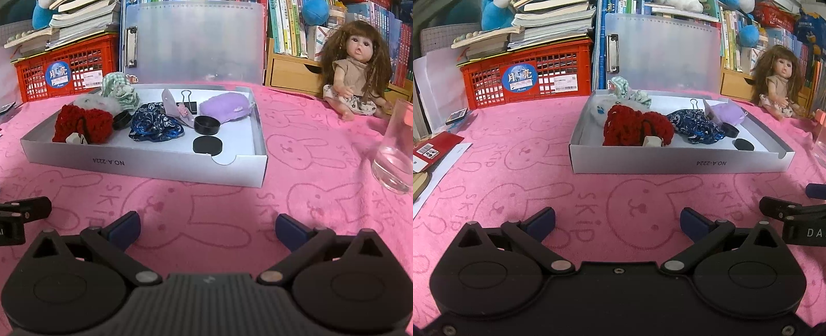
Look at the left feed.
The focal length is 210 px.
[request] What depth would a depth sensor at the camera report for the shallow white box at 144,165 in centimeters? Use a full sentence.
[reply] The shallow white box at 144,165 has a depth from the camera of 19.0 centimeters.
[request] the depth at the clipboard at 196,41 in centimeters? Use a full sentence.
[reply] The clipboard at 196,41 lies at roughly 42.7 centimeters from the camera.
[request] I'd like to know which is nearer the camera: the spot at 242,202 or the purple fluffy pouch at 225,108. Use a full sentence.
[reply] Of the spot at 242,202 and the purple fluffy pouch at 225,108, the lower depth value goes to the spot at 242,202.
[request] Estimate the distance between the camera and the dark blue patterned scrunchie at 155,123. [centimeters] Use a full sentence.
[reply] The dark blue patterned scrunchie at 155,123 lies at roughly 24.5 centimeters from the camera.
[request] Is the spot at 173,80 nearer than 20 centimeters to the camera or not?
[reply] Nope
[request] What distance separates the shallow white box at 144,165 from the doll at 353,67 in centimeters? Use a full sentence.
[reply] A straight line from the shallow white box at 144,165 to the doll at 353,67 would be 47.3 centimeters long.
